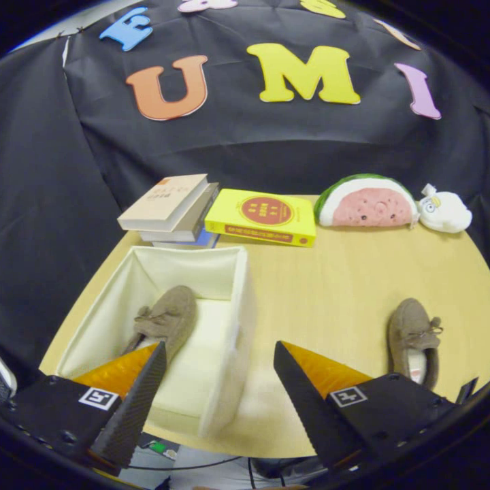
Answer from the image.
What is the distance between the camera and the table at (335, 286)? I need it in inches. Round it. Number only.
15
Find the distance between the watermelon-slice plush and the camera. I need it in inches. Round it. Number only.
18
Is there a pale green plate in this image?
No.
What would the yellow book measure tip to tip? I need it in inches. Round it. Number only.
10
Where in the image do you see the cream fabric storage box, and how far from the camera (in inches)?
(239, 320), 9in
